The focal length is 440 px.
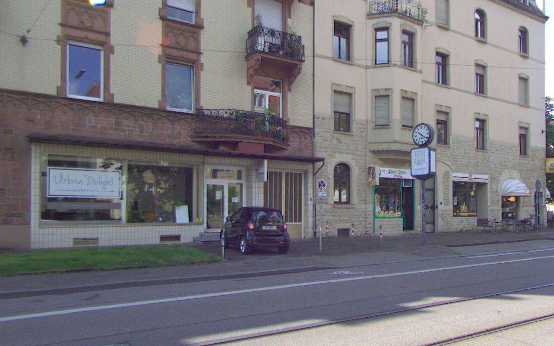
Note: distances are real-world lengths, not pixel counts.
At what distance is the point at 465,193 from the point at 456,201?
6.65 ft

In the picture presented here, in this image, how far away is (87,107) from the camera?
16.4 m

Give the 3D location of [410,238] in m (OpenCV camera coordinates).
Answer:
(6.10, 2.87, 19.73)

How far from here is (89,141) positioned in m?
15.9

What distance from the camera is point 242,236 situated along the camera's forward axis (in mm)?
14560

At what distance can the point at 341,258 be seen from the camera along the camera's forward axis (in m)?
14.0

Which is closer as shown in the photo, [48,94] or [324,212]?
[48,94]

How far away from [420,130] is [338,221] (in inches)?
229

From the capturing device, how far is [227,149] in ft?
59.1

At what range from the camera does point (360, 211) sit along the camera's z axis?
74.0 feet

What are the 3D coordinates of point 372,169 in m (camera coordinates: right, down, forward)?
(4.89, -0.19, 22.36)

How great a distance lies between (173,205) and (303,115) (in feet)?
24.2

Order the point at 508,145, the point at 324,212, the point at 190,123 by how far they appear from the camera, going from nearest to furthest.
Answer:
1. the point at 190,123
2. the point at 324,212
3. the point at 508,145

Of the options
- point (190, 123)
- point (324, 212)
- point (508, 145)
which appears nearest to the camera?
point (190, 123)

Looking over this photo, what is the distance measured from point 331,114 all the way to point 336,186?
347cm

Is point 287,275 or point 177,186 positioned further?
point 177,186

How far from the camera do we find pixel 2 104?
49.7 feet

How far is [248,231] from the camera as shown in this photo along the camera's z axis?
14.5m

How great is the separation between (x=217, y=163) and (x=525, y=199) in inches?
923

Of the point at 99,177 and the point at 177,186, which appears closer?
the point at 99,177

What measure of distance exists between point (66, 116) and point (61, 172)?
1.89 metres

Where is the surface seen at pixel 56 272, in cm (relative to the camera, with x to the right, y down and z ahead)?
(-489, 214, 1008)

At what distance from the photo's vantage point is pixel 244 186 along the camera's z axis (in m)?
20.0
